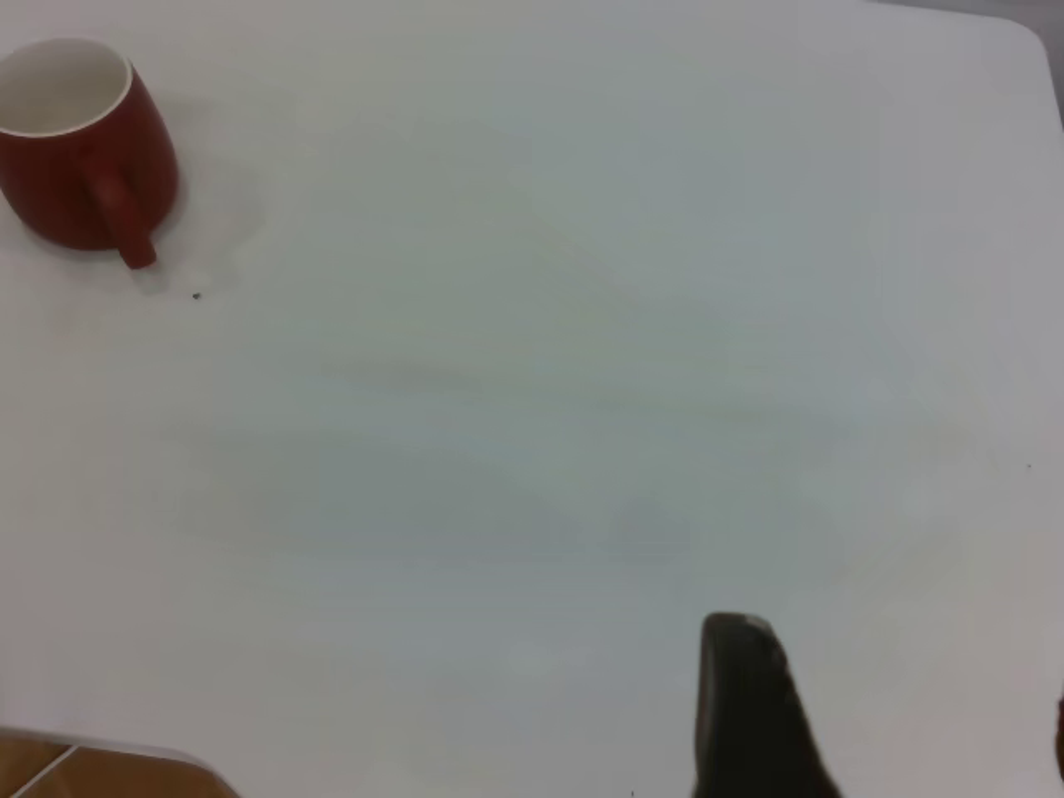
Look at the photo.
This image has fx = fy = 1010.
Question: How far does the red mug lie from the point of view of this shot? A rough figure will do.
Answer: ~51 centimetres.

